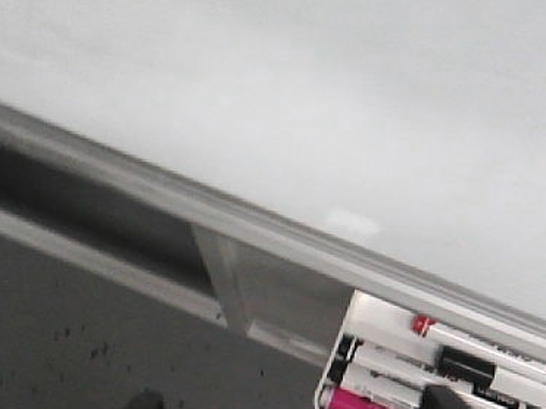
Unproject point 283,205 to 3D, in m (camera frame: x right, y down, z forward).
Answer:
(0.004, 0.000, 0.299)

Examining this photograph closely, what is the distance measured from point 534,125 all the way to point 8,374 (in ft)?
3.488

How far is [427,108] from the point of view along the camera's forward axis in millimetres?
250

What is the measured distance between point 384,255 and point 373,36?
92 millimetres

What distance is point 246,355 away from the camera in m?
1.130

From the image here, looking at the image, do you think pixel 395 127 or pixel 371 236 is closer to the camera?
pixel 395 127

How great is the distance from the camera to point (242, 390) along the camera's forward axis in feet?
3.638

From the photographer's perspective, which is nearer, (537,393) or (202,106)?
(202,106)

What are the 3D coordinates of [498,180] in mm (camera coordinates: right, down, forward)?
(80, -9, 256)

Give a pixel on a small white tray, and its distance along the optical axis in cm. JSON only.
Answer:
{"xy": [386, 321], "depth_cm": 44.2}

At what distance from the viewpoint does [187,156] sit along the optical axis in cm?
30.3

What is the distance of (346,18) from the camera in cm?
24.4

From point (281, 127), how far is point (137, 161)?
0.073 m

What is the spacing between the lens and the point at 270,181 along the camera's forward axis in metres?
0.294

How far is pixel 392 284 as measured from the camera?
0.975 feet

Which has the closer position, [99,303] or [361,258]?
[361,258]

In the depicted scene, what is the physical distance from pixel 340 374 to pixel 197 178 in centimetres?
18.0

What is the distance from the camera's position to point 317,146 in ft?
0.907
